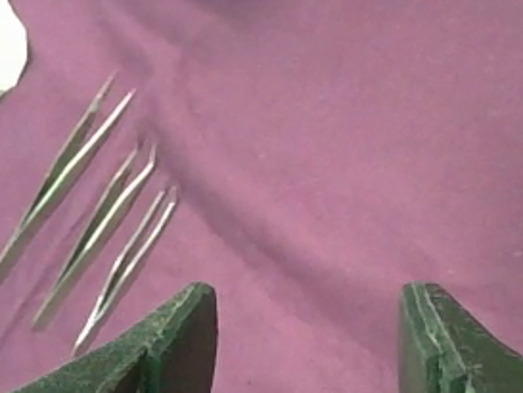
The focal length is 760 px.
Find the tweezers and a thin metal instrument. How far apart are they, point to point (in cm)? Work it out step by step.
Tweezers: at (163, 204), depth ≈ 35.1 cm
Thin metal instrument: at (121, 192), depth ≈ 36.4 cm
Gap across the image ≈ 2.4 cm
Depth gap = 36.4 − 35.1 = 1.3 cm
Straight-line distance = √(gap across the image² + depth gap²) = √(2.4² + 1.3²) = 2.7 cm
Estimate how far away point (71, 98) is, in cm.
39.0
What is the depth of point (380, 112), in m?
0.303
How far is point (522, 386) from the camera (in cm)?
8.9
